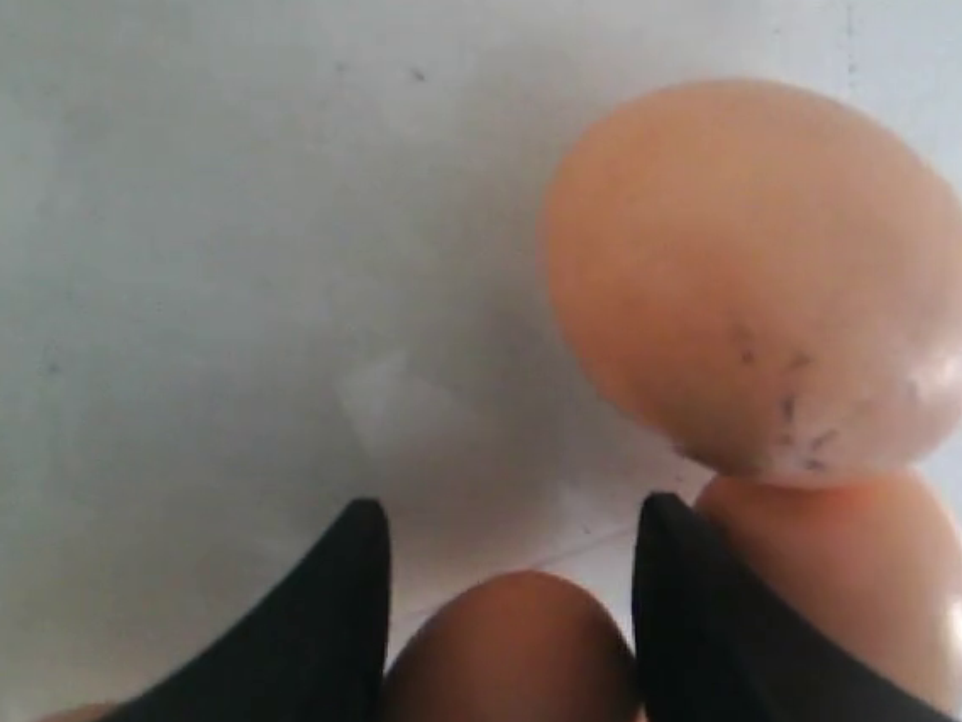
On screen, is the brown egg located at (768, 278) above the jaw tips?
yes
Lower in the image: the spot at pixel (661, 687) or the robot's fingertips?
the spot at pixel (661, 687)
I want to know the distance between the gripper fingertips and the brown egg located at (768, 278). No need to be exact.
roughly 6 cm
